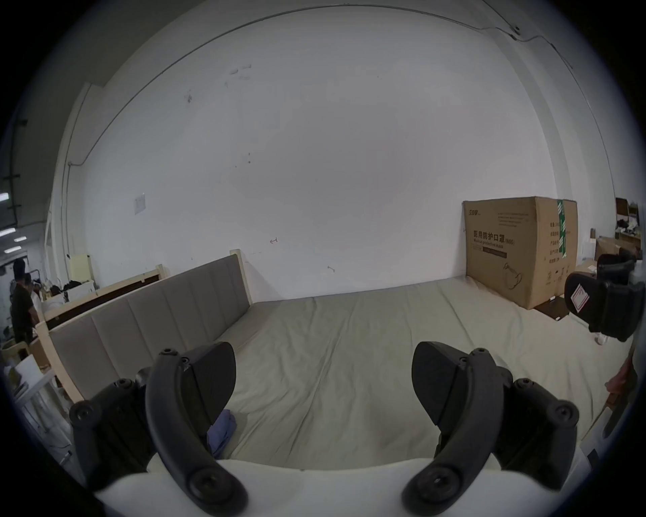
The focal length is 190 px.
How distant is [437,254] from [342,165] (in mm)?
806

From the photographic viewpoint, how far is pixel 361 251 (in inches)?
44.37

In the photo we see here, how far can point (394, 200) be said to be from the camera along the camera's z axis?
1049mm

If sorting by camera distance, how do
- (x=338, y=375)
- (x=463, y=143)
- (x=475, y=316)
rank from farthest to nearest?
1. (x=463, y=143)
2. (x=475, y=316)
3. (x=338, y=375)

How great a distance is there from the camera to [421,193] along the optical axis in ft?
3.346

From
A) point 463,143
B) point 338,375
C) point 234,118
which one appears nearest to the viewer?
point 338,375

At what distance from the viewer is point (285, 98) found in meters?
0.977

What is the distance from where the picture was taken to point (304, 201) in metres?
1.105

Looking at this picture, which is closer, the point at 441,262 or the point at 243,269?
the point at 441,262

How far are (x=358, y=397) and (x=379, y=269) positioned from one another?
82.5cm

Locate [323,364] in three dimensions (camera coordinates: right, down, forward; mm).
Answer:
(0, 341, 566)

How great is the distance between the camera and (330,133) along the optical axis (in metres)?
1.007

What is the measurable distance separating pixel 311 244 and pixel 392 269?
1.712ft

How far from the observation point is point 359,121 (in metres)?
0.970

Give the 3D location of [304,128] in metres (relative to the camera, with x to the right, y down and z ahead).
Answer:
(-0.117, -0.818, 1.014)

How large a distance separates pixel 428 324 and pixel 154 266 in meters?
2.101

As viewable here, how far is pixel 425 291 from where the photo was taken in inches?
38.18

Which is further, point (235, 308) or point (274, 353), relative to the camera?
point (235, 308)

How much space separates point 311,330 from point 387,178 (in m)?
0.924

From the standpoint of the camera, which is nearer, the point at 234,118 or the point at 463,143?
the point at 463,143

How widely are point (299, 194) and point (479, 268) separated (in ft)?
3.920

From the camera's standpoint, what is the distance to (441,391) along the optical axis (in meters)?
0.060

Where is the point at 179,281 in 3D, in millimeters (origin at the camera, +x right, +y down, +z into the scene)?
(-598, 91, 651)
